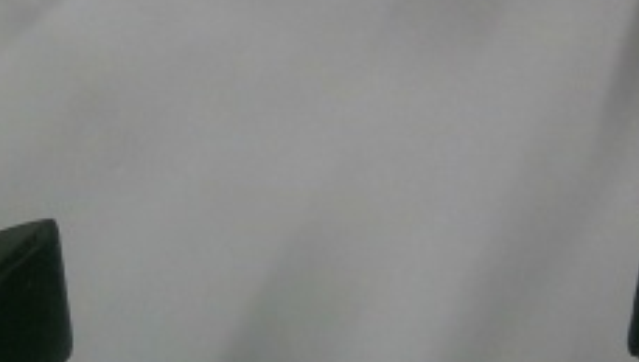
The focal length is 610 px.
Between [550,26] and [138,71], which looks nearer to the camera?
[138,71]

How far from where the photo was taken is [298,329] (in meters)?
0.17

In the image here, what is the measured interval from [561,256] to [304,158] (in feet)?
0.28

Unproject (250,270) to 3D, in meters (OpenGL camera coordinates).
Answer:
(-0.020, -0.026, -0.176)

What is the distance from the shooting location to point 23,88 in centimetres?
20.1

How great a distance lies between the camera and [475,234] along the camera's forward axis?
0.627ft

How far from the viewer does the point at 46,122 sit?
0.638 feet

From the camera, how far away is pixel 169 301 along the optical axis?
168mm

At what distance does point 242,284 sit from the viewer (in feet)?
0.57

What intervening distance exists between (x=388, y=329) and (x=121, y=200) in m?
0.09

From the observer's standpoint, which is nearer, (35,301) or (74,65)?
(35,301)

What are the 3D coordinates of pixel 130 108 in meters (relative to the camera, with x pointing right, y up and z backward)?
(-0.064, 0.024, -0.202)

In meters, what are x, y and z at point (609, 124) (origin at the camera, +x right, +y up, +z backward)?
(0.103, 0.020, -0.222)

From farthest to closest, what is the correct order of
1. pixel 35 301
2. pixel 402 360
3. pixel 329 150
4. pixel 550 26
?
pixel 550 26, pixel 329 150, pixel 402 360, pixel 35 301

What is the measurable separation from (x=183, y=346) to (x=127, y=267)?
29 mm

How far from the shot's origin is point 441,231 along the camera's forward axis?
0.624 feet

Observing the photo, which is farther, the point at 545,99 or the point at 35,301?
the point at 545,99

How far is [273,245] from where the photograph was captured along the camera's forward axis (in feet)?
0.59

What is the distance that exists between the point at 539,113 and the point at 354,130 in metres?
0.07

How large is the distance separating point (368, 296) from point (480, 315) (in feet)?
0.11

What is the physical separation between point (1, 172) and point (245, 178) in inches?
2.96

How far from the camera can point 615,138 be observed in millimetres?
218

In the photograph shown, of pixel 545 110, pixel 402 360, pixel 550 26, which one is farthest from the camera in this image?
pixel 550 26
